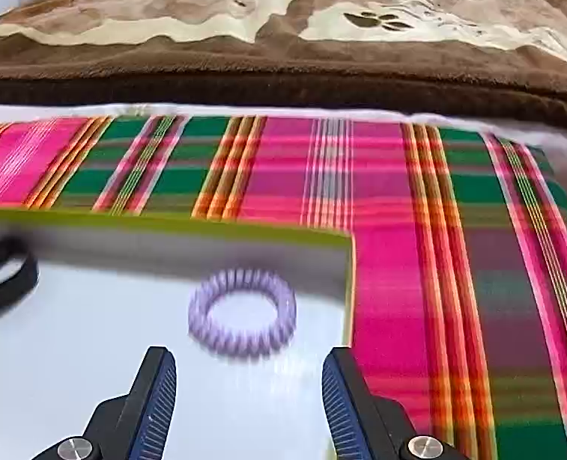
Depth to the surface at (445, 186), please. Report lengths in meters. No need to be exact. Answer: About 0.30 m.
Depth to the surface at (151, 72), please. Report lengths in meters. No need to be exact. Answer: About 0.51 m.
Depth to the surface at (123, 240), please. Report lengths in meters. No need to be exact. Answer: About 0.25 m.
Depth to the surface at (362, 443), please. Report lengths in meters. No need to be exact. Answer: About 0.08 m.
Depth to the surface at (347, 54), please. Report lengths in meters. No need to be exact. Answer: About 0.60 m.
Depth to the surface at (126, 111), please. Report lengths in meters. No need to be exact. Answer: About 0.51 m.
